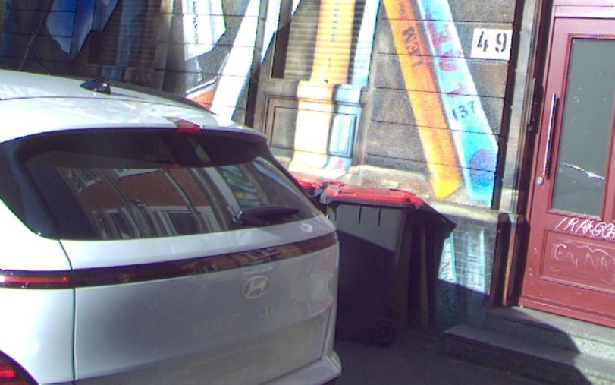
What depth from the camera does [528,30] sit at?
18.0 feet

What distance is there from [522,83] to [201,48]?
321 cm

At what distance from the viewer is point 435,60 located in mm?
5789

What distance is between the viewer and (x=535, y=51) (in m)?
5.43

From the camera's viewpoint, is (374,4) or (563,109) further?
(374,4)

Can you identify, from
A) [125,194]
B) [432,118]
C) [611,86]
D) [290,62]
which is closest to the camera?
[125,194]

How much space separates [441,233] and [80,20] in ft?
16.4

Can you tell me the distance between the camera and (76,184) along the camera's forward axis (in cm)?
226

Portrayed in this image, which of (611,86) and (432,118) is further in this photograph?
(432,118)

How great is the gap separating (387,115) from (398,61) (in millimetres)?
436

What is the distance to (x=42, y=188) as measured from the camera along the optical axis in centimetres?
230

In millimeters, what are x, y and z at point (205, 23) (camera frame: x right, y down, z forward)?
(-979, -1565, 7256)

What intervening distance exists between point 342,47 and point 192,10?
5.39 feet

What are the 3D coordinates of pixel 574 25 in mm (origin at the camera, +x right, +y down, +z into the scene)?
(2020, -1215, 5476)

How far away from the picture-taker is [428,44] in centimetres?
582

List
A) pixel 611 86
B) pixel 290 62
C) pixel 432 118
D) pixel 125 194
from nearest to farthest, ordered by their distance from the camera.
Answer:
1. pixel 125 194
2. pixel 611 86
3. pixel 432 118
4. pixel 290 62

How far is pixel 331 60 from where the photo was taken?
670 centimetres

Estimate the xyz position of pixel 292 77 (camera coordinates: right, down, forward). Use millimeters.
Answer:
(-136, -1033, 6984)

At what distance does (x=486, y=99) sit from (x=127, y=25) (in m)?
4.44

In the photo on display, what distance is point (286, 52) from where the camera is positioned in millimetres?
6995

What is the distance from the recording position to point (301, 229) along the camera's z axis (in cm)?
280

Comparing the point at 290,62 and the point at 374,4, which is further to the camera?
the point at 290,62

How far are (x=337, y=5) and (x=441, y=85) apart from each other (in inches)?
57.5
